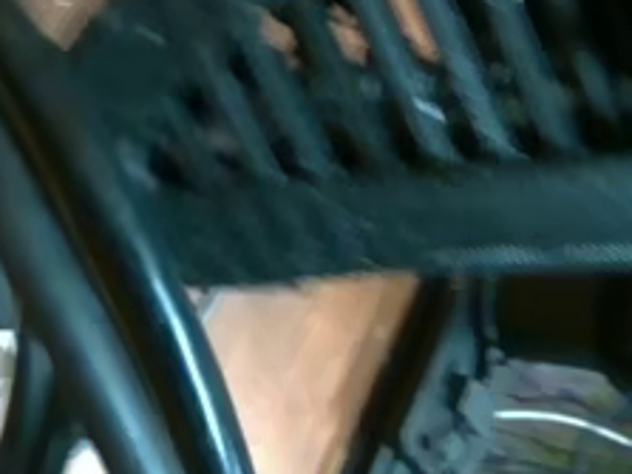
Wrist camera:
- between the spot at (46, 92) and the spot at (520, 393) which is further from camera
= spot at (520, 393)
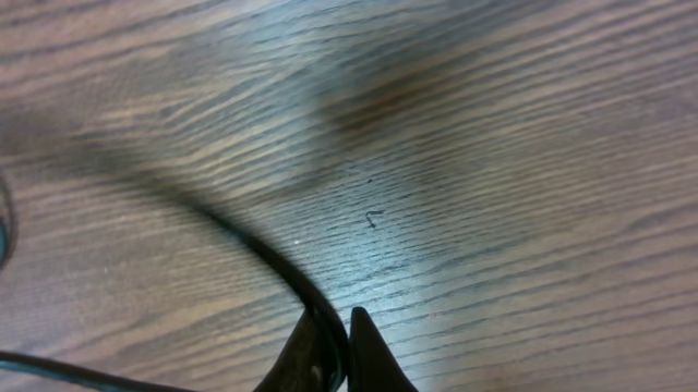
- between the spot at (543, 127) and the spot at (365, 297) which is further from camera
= spot at (365, 297)
